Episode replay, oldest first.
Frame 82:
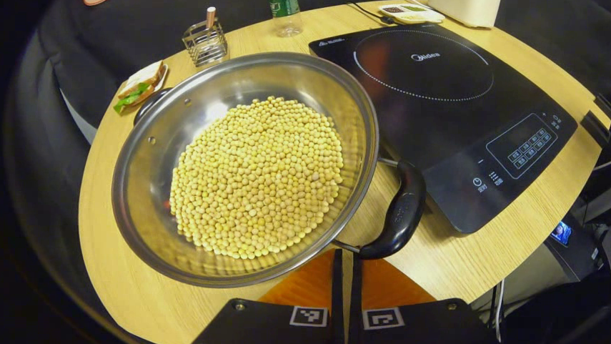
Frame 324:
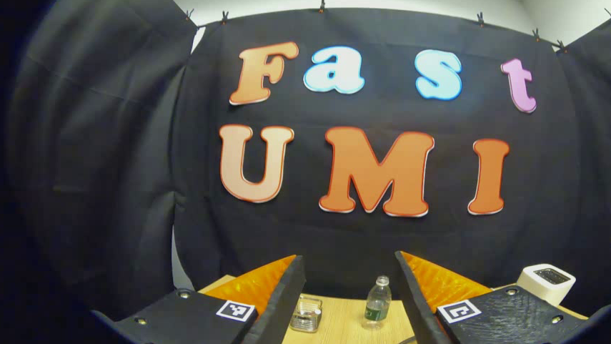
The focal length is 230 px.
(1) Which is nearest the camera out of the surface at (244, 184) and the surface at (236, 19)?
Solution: the surface at (244, 184)
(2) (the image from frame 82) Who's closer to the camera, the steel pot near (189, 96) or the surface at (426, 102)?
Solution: the surface at (426, 102)
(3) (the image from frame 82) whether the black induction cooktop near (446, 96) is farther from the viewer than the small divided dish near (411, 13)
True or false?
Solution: false
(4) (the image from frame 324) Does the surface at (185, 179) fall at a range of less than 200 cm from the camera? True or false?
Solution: true
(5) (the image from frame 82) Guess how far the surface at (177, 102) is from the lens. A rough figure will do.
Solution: 24 cm
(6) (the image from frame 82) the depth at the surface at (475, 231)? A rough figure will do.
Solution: 13 cm
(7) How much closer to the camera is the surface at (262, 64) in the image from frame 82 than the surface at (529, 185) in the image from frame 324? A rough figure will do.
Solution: 25 cm
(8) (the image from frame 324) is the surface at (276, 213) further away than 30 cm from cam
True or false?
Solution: true
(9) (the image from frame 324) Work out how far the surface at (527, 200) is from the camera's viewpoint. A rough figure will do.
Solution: 49 cm
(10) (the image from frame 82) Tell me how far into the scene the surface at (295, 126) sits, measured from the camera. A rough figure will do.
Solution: 23 cm
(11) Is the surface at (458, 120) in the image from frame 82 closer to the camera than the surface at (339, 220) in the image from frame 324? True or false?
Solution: true
